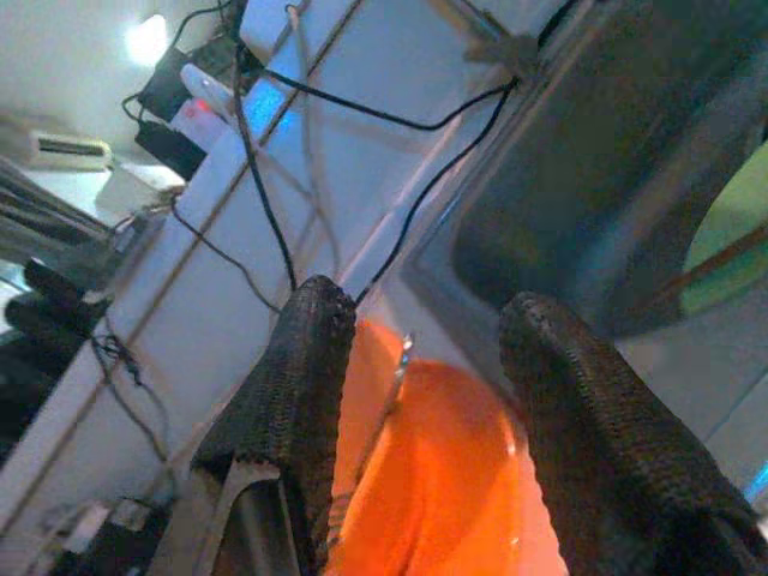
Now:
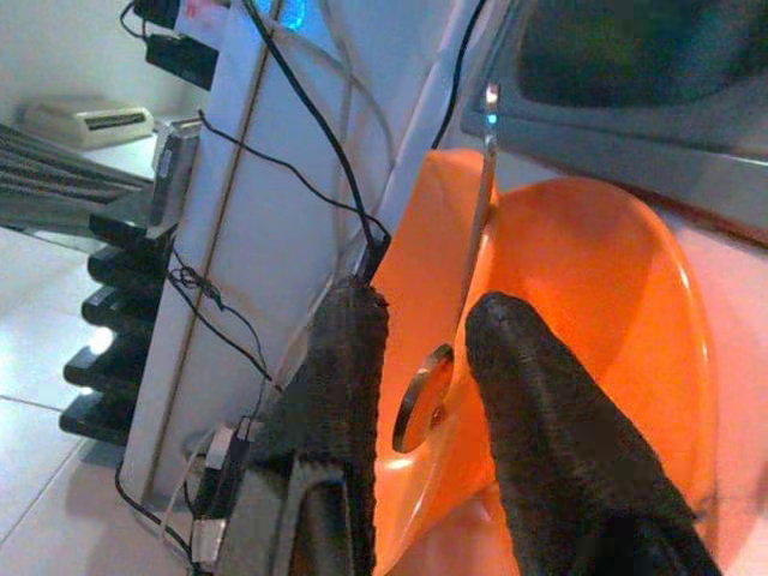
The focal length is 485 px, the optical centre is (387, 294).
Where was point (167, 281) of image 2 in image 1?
[88, 344]
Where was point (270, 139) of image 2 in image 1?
[230, 240]
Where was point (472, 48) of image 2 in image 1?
[422, 208]
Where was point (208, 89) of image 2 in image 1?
[186, 180]
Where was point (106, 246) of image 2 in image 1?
[32, 291]
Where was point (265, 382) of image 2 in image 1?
[158, 465]
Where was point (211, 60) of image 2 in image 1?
[197, 158]
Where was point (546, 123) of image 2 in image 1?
[464, 306]
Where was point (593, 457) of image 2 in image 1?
on the gripper
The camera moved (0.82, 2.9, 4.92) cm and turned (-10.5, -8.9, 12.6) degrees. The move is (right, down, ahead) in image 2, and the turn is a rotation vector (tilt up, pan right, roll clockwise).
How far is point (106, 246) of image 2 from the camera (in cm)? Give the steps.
In image 1: (32, 291)
Lens distortion: small
With the camera's turn undone = (32, 291) rotated by (10.5, 8.9, -12.6) degrees = (133, 270)
Disparity in x = 133 - 106 = 27 px
Pixels from centre = 133 - 387 = -254 px
Depth = (focal length × move right - pixels from centre × move ahead) / disparity = (485 × 0.82 - (-254) × 4.92) / 27 = (397.7 - (-1249.68)) / 27 = 1647.38 / 27 = 61.0 cm
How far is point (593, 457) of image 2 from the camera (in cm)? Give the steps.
In image 1: it moves with the camera, so can't triangulate
Depth by eye ≈ 6.1 cm
